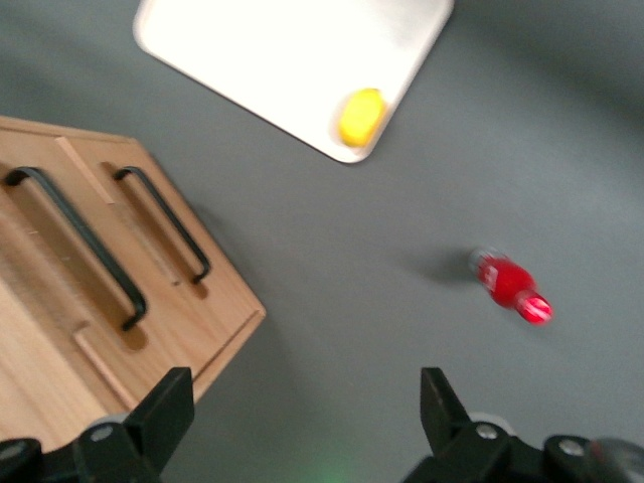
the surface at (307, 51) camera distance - 21.4 inches
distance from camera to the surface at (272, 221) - 23.6 inches
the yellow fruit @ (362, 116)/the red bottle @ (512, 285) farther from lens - The yellow fruit
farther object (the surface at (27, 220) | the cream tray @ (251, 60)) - The cream tray @ (251, 60)
